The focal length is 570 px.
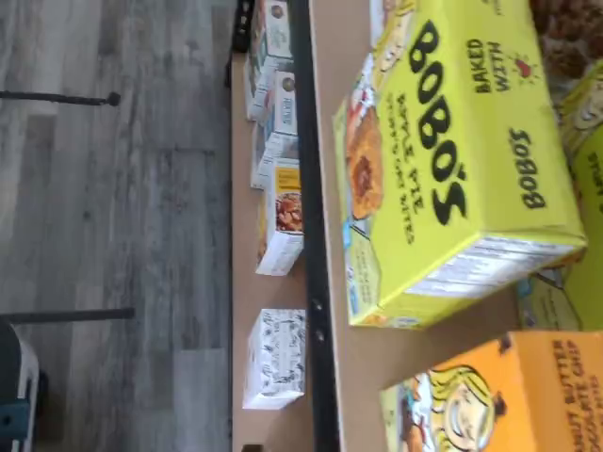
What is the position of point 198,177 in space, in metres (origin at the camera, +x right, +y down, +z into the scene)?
(-0.230, -0.121, 1.172)

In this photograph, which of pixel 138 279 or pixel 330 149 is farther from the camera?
pixel 138 279

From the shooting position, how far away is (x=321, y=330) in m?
0.364

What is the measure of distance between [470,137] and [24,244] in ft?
3.300

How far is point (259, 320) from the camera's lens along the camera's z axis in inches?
32.50

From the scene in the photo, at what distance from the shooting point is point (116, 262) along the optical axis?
41.92 inches

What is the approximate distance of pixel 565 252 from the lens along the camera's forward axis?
0.235 metres

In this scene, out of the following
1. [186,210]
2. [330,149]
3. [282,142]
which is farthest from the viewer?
[186,210]

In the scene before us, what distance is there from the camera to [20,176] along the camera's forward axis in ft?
3.608

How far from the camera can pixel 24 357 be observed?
68.4cm

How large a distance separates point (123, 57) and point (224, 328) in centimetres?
64.9

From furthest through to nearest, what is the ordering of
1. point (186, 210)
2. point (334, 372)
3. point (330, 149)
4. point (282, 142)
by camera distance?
1. point (186, 210)
2. point (282, 142)
3. point (330, 149)
4. point (334, 372)

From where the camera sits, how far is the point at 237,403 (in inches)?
36.65

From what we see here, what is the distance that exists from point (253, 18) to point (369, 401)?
0.966 meters

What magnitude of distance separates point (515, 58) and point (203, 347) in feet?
2.876

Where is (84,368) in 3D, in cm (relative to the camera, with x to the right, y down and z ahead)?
(-38.5, 22.6, 97.8)

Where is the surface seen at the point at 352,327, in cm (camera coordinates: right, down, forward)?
(2.7, 5.6, 34.9)

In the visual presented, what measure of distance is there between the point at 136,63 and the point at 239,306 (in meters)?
0.624

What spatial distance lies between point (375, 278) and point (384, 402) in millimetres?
74

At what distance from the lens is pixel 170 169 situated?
116.7 centimetres

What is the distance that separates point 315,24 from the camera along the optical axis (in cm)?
44.3

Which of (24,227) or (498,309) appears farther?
(24,227)

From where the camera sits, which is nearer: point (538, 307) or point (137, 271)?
point (538, 307)
